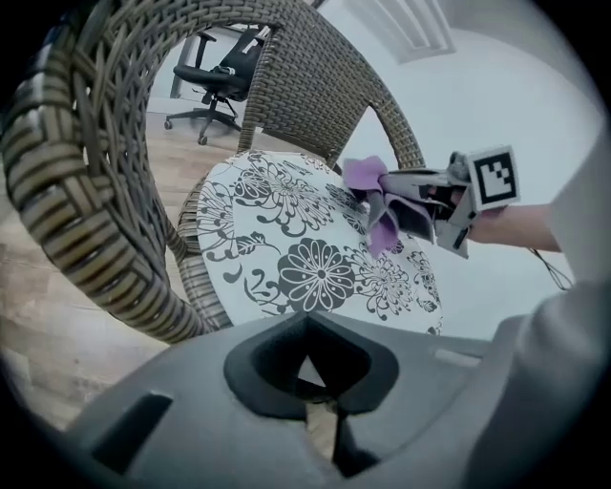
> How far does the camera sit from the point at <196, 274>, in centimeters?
8.5 centimeters, roughly.
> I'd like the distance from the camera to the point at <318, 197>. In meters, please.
Roughly 0.233 meters.
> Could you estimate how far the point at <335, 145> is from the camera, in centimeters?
The camera is 31.5 centimeters from the point at <335, 145>.
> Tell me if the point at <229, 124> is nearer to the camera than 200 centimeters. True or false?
true
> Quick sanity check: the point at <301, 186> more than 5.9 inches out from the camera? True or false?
true
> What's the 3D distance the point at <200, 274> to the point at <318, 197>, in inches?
Looks like 7.9 inches.
